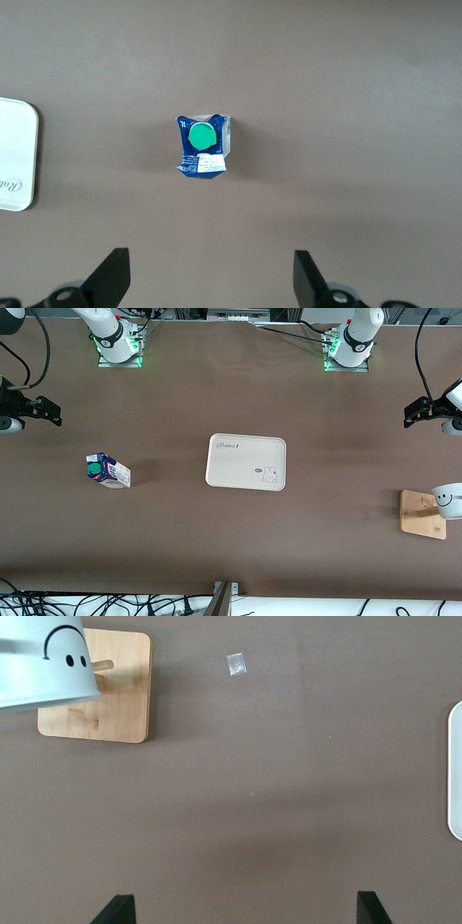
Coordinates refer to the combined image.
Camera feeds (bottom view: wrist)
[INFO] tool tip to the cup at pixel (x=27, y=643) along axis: 12 centimeters
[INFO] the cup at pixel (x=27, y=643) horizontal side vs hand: left
